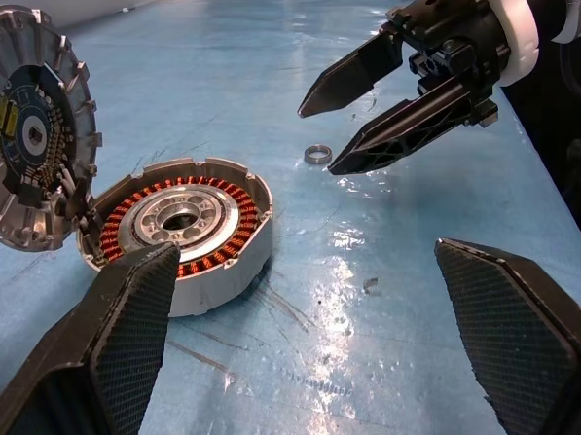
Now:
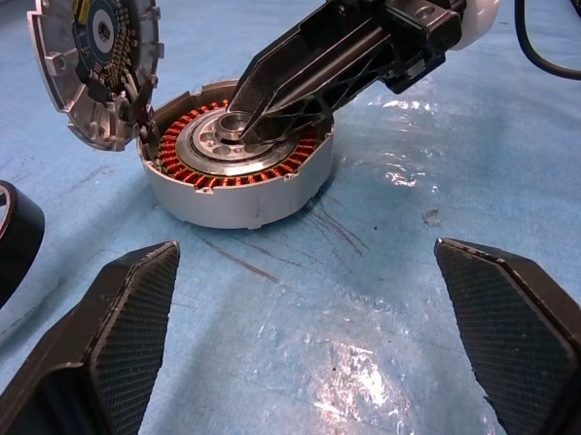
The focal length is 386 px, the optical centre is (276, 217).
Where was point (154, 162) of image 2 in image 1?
[95, 254]
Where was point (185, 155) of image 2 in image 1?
[126, 243]
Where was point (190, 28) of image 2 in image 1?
[134, 96]
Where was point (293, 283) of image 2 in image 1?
[241, 370]
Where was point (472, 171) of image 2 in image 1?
[407, 233]
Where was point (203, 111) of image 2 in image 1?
[146, 193]
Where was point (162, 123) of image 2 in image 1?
[104, 209]
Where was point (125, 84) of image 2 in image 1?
[61, 179]
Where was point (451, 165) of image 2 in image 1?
[388, 229]
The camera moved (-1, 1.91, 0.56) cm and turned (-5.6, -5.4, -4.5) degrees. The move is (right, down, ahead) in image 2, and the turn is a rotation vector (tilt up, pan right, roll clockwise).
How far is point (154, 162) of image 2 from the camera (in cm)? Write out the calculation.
Match in image 1: (95, 254)
Lens distortion: small
Without the rotation = (95, 254) rotated by (5.6, 5.4, 4.5) degrees = (137, 203)
Disparity in y = 203 - 162 = 41 px
Pixels from centre = 203 - 217 = -14 px
Depth = (focal length × move down - pixels from centre × move ahead) / disparity = (386 × 1.91 - (-14) × 0.56) / 41 = (737.26 - (-7.84)) / 41 = 745.1 / 41 = 18.2 cm
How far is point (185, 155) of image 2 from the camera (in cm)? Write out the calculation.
Match in image 1: (126, 243)
Lens distortion: small
Without the rotation = (126, 243) rotated by (5.6, 5.4, 4.5) degrees = (166, 195)
Disparity in y = 195 - 155 = 40 px
Pixels from centre = 195 - 217 = -22 px
Depth = (focal length × move down - pixels from centre × move ahead) / disparity = (386 × 1.91 - (-22) × 0.56) / 40 = (737.26 - (-12.32)) / 40 = 749.58 / 40 = 18.7 cm
